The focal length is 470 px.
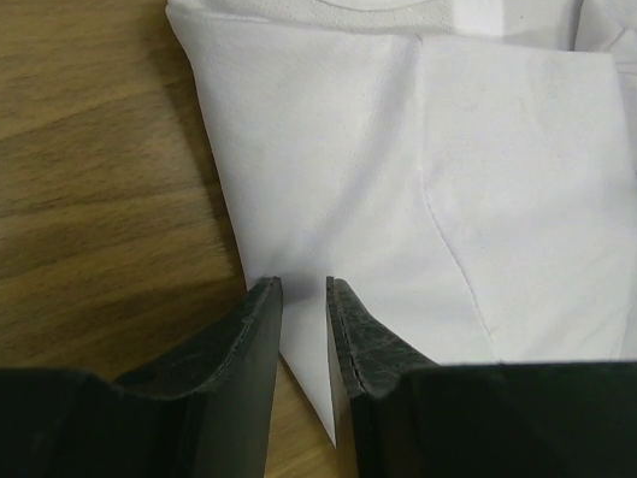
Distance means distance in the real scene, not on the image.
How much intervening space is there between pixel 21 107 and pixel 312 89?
77 millimetres

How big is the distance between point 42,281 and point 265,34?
89 millimetres

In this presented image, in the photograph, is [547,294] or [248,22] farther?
[547,294]

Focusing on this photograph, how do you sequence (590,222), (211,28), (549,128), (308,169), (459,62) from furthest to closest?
1. (590,222)
2. (549,128)
3. (459,62)
4. (308,169)
5. (211,28)

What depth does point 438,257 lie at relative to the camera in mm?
179

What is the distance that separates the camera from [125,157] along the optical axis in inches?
4.89

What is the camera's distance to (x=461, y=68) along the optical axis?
0.172 m

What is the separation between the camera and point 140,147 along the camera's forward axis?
0.126m

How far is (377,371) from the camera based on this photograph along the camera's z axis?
76mm

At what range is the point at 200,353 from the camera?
3.38 inches

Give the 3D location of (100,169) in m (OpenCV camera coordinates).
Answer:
(-0.057, -0.018, 0.122)

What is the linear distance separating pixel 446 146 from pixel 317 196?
0.057 metres

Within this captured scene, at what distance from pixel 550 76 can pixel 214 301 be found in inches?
6.46

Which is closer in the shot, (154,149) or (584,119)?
(154,149)

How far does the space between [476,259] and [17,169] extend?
15.9 centimetres

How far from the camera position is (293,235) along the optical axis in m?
0.148

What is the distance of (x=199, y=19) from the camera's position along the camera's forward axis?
0.121 metres

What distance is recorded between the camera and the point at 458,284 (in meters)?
0.186

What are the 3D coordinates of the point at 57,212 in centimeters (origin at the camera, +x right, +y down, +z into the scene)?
(-6.6, -0.7, 11.8)

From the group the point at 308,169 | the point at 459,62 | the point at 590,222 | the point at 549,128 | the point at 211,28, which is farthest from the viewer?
the point at 590,222

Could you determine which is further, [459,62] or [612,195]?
[612,195]

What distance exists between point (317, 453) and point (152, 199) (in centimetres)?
11.0

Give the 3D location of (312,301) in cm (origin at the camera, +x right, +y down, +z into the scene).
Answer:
(-0.2, 2.1, 15.6)
